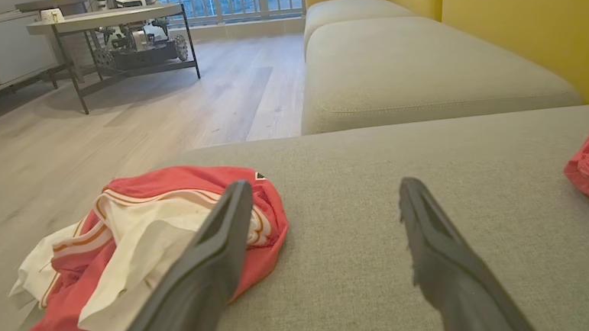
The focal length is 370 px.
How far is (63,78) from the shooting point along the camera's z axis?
2920 mm

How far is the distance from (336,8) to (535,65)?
1568 mm

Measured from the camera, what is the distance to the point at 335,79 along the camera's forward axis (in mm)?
863

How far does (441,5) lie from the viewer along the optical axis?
1660 millimetres

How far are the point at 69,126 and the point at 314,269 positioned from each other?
198.3 cm

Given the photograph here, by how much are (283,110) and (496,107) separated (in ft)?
3.91

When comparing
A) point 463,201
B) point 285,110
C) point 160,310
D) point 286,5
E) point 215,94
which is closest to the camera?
point 160,310

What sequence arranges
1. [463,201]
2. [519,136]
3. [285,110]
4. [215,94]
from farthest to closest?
[215,94]
[285,110]
[519,136]
[463,201]

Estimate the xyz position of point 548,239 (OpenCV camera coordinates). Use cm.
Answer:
(20.4, 6.0, 28.4)

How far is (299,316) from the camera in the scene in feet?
0.88

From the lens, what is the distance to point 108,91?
8.066 feet

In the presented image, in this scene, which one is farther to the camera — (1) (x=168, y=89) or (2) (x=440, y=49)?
(1) (x=168, y=89)

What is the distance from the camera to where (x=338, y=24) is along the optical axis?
1563mm

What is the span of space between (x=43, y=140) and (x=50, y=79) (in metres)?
1.41

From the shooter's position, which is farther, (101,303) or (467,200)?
(467,200)

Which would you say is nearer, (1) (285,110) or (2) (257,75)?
(1) (285,110)

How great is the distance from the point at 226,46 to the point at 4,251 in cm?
274.6

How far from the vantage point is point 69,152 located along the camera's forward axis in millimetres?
1624

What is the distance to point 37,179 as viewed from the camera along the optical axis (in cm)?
143.8

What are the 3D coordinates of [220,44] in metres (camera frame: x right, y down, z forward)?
(-0.691, -1.144, 3.559)

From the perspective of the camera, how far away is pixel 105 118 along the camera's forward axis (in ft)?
6.50

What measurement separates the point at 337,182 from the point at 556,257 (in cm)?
21.1

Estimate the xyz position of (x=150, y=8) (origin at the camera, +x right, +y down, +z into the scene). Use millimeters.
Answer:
(-818, -904, 2171)
